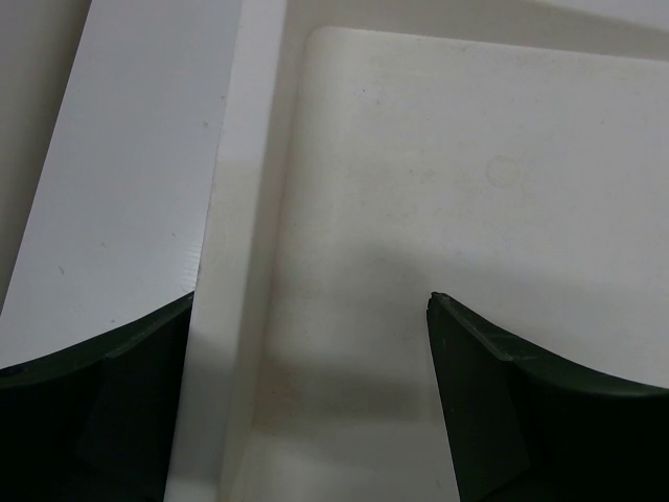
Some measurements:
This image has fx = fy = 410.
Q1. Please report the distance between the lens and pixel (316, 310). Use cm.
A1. 14.5 centimeters

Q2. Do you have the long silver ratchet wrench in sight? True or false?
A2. false

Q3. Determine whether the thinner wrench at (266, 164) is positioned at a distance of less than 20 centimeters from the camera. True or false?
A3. not found

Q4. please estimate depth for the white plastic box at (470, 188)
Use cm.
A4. 15.0 centimeters

